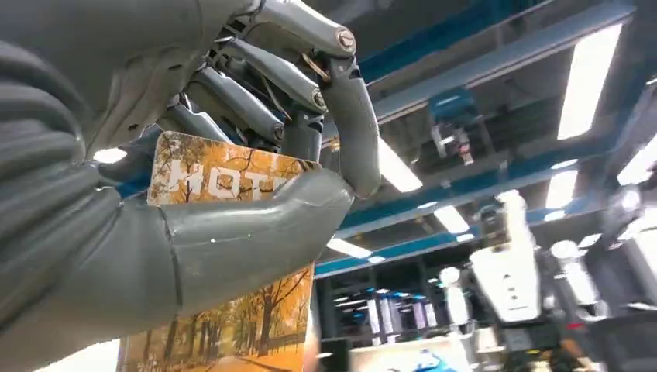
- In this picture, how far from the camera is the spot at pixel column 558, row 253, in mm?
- Roughly 1562 millimeters from the viewpoint.
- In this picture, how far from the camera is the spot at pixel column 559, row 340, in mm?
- Roughly 1376 millimeters from the viewpoint.
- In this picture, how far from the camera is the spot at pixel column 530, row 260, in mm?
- Roughly 1573 millimeters from the viewpoint.
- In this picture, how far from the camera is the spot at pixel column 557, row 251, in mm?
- Roughly 1567 millimeters from the viewpoint.
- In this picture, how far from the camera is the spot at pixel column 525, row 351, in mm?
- Roughly 1429 millimeters from the viewpoint.
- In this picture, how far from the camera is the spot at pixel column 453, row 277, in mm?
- Roughly 1794 millimeters from the viewpoint.
